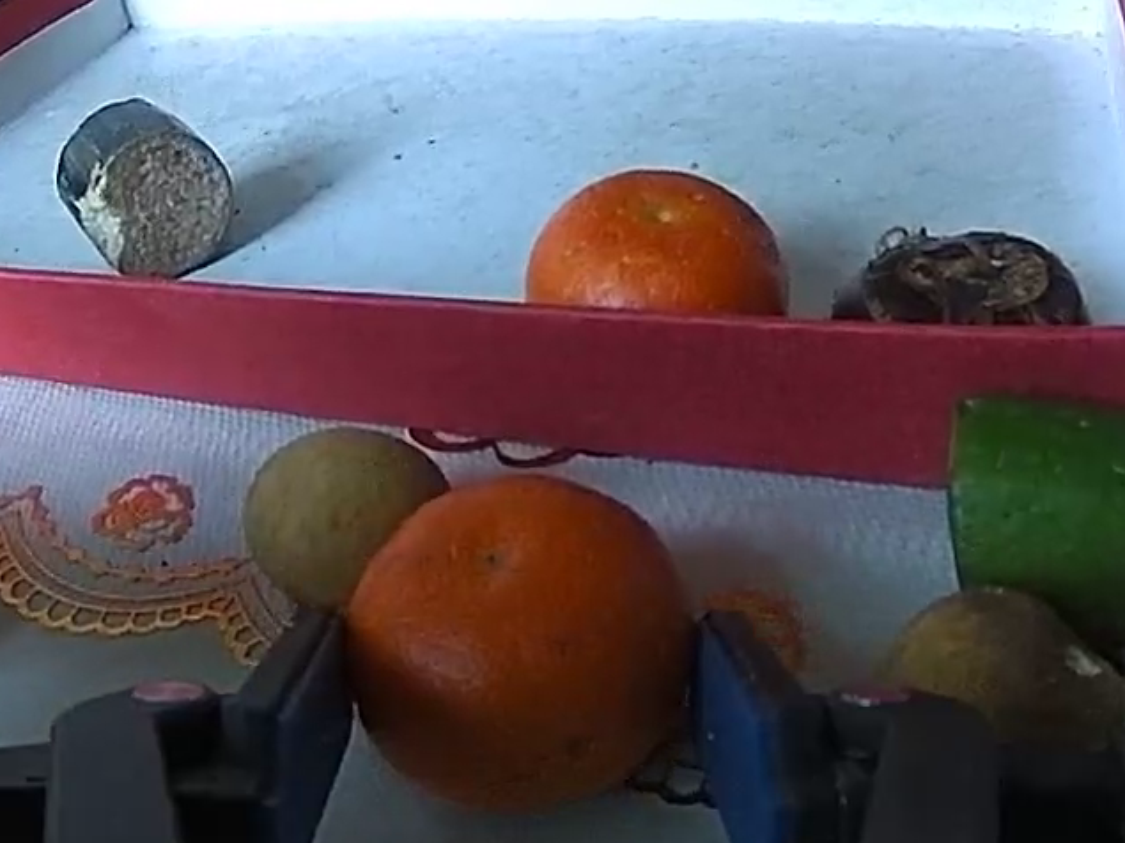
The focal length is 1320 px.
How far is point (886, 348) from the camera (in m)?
0.181
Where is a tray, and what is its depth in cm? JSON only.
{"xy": [404, 84], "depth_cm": 35.6}
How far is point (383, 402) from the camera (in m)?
0.225
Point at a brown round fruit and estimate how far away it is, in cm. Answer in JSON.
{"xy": [326, 500], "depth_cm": 18.6}
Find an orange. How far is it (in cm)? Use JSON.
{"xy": [514, 634], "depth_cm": 13.2}
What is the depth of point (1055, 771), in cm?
8.4
